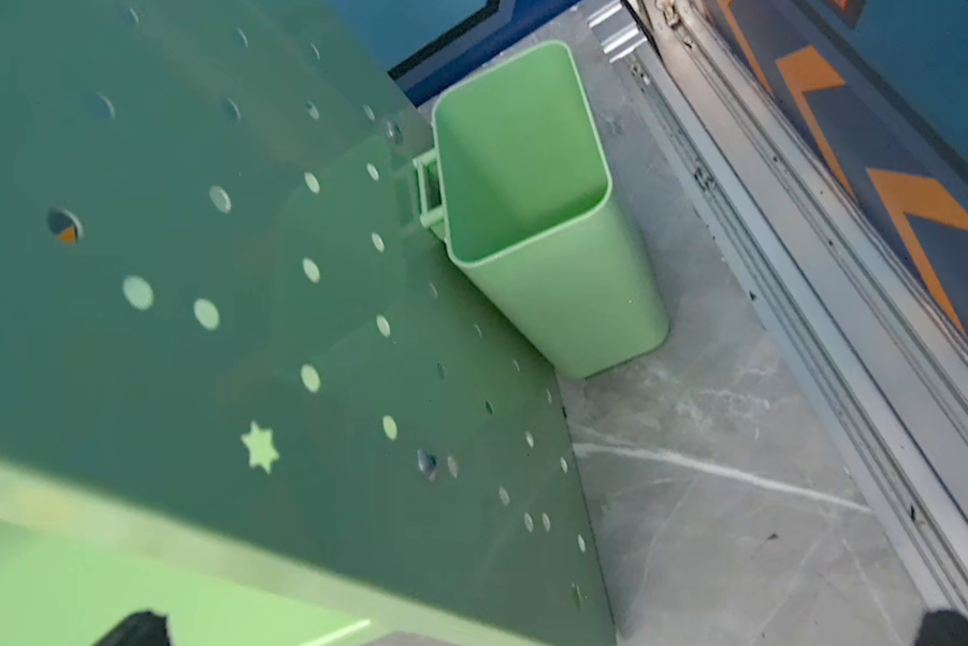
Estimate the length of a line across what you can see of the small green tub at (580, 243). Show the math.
Actual span ≈ 12.9 cm
Edge pixels: (474, 75), (584, 377)
Apparent span = sqrt((584 - 474)^2 + (377 - 75)^2) = 321 px
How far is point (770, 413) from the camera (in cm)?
28.2
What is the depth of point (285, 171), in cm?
18.9
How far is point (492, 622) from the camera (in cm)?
18.5
